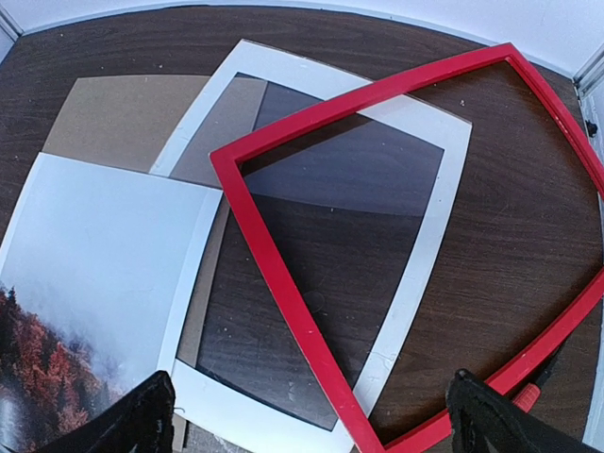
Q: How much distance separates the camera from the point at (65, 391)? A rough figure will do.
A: 25 cm, roughly.
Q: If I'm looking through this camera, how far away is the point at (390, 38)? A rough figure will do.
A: I'd say 36 cm.
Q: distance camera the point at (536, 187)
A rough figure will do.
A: Roughly 30 cm from the viewpoint.
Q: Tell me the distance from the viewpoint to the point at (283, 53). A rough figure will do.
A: Approximately 36 cm.
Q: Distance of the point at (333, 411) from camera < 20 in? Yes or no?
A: yes
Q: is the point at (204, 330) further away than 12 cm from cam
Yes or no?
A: yes
